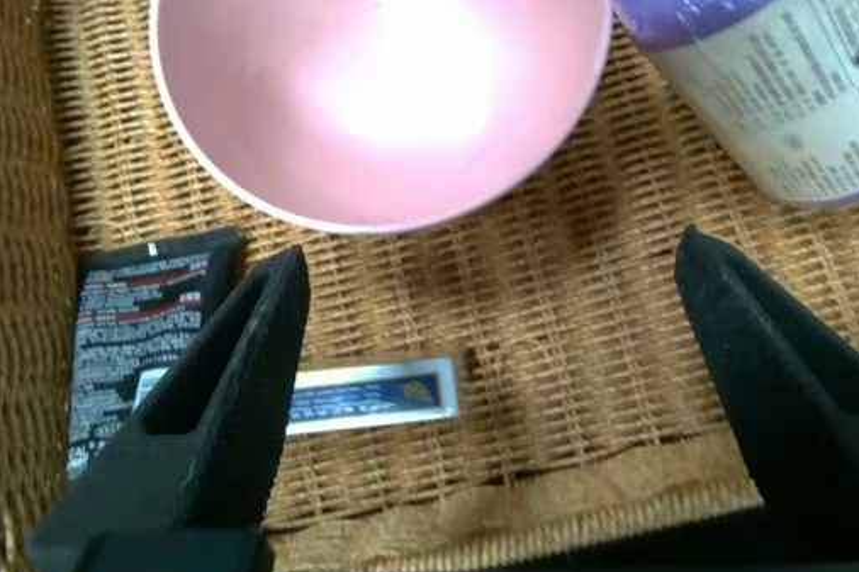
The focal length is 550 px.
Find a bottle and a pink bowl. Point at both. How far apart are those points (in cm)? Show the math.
Bottle: pixel (788, 48), depth: about 14.4 cm
Pink bowl: pixel (377, 90), depth: about 24.1 cm
Difference across the image: about 12.3 cm
Depth difference = 24.1 - 14.4 = 9.7 cm
Total distance = sqrt(difference across the image^2 + depth difference^2) = sqrt(12.3^2 + 9.7^2) = 15.7 cm
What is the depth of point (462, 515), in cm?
19.6
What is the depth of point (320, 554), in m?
0.191
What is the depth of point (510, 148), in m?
0.205
